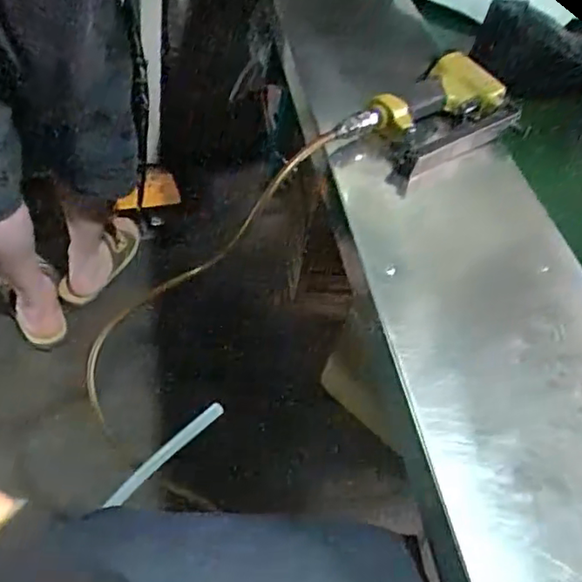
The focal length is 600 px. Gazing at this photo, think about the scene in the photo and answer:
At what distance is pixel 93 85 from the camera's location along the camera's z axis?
3.022 feet

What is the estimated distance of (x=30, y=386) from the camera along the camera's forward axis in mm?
1292

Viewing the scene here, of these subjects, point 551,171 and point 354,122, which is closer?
point 354,122

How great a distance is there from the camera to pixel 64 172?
1.096 meters

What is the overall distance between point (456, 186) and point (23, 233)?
73.6 cm

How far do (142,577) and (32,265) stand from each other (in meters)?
0.851

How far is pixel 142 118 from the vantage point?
0.980m

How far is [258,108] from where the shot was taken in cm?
139.1

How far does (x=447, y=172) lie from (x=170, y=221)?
0.950m

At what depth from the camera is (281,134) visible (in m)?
1.496

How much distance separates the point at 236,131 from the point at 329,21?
42.8 centimetres

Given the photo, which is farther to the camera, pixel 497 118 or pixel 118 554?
pixel 497 118

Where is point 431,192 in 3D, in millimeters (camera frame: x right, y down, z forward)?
(151, -106, 646)

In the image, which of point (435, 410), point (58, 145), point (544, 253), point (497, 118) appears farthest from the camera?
point (58, 145)

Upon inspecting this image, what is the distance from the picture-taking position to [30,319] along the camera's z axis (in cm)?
115.9

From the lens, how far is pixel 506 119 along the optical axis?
2.327ft

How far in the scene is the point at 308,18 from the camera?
1.026m

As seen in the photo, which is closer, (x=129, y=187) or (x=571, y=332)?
(x=571, y=332)

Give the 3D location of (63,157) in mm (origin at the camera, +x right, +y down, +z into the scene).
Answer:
(-403, -236, 1066)

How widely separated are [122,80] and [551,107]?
0.596 m

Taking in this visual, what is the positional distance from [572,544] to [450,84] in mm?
515

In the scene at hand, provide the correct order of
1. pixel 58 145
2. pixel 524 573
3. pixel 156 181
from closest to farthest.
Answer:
pixel 524 573
pixel 58 145
pixel 156 181

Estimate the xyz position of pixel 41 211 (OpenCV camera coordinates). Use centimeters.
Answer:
(-47.2, -15.1, 114.0)
